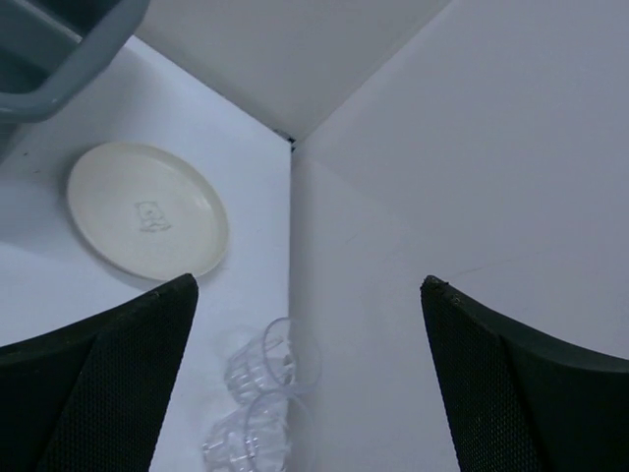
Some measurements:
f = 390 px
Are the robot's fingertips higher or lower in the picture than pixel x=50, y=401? higher
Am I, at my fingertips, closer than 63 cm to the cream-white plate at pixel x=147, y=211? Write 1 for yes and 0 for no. 1
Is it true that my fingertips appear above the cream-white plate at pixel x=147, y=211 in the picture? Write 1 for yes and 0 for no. 0
